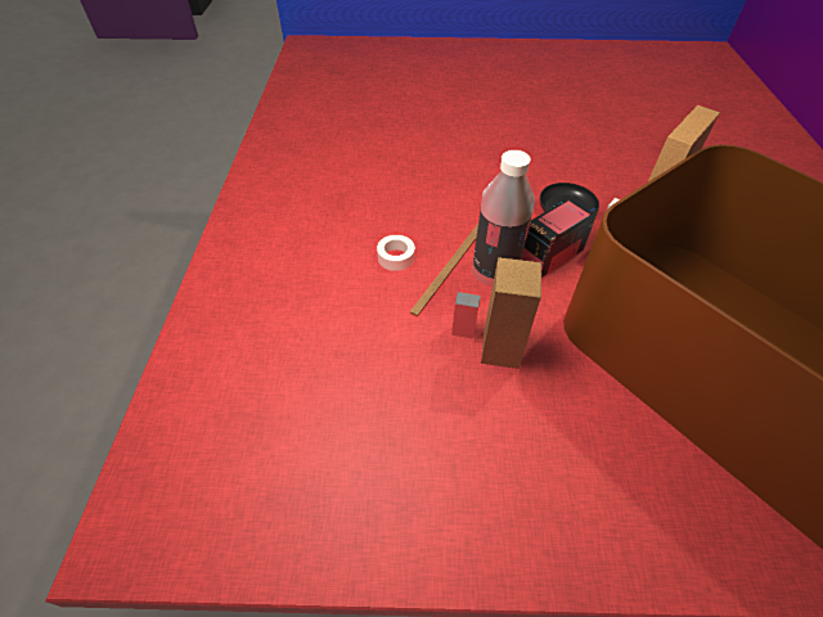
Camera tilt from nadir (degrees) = 40 degrees
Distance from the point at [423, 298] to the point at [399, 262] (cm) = 6.4 cm
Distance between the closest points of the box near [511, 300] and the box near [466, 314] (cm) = 1.1 cm
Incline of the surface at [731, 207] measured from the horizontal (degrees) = 90 degrees
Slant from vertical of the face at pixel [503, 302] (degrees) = 0 degrees
